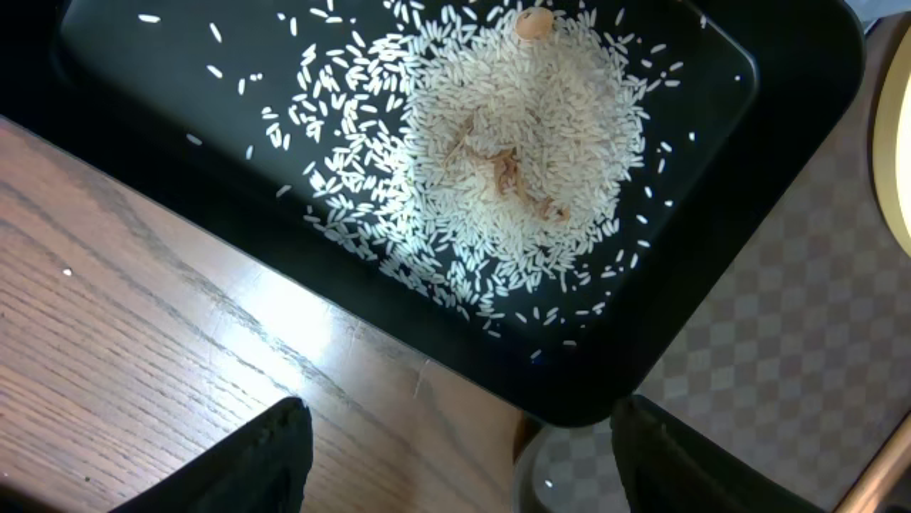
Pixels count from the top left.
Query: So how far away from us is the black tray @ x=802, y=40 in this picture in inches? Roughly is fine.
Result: From the look of it, the black tray @ x=802, y=40 is 7 inches from the camera.
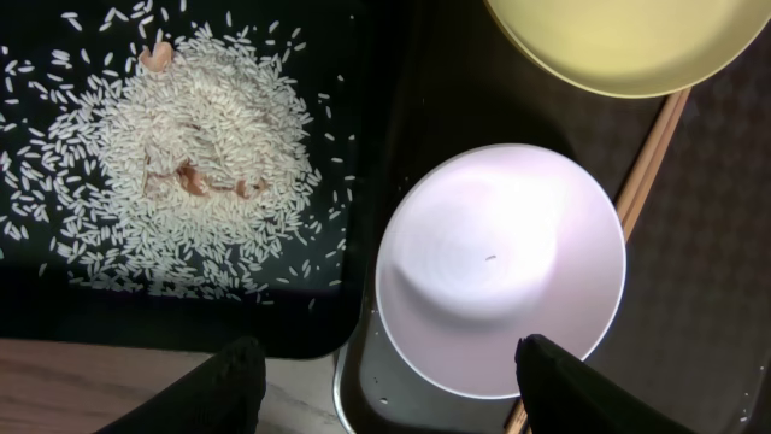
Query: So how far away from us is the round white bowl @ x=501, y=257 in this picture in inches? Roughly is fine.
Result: From the look of it, the round white bowl @ x=501, y=257 is 9 inches from the camera.
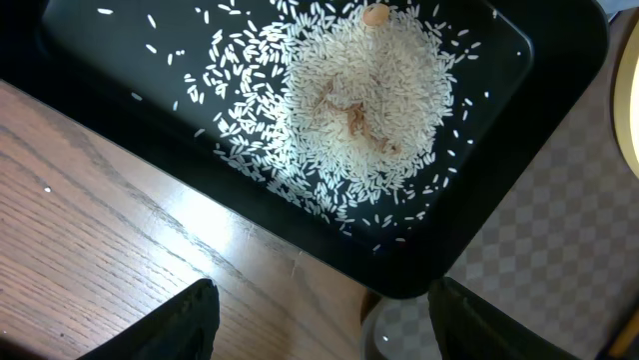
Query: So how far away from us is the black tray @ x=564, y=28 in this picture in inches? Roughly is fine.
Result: From the look of it, the black tray @ x=564, y=28 is 7 inches from the camera.
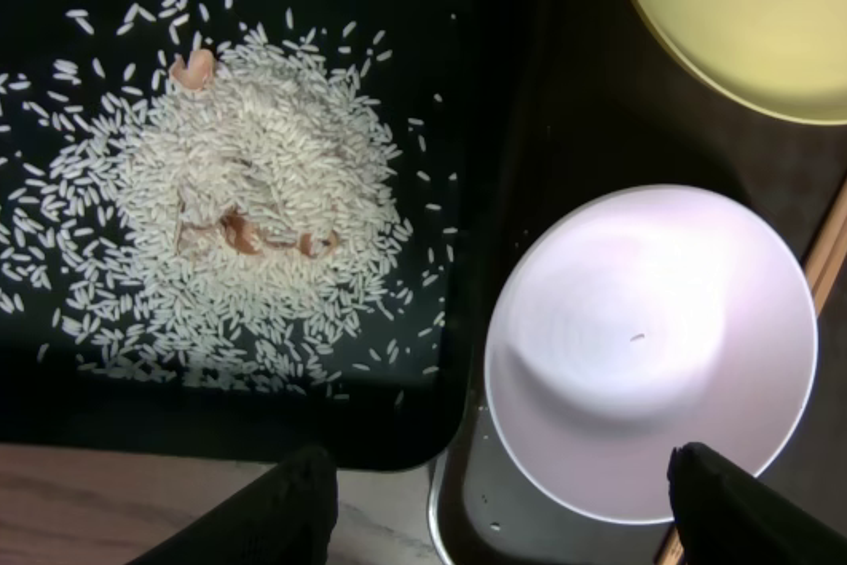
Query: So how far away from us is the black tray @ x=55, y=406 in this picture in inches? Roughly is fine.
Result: From the look of it, the black tray @ x=55, y=406 is 7 inches from the camera.
